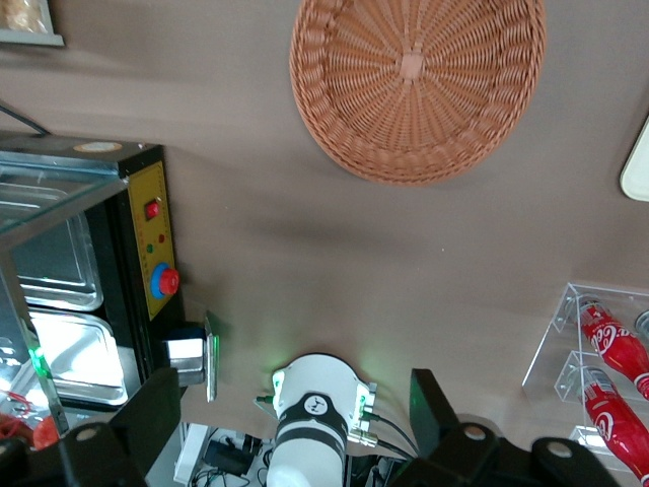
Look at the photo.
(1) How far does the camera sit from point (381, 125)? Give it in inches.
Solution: About 20.9 in from the camera.
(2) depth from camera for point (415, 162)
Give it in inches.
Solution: Estimated at 21.0 in.
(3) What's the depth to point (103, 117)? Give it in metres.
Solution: Roughly 0.587 m from the viewpoint.
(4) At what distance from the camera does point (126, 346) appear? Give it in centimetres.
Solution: I'd say 60.5 cm.
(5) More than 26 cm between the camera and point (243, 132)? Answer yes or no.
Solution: yes
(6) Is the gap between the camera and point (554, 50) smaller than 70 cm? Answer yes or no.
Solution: yes
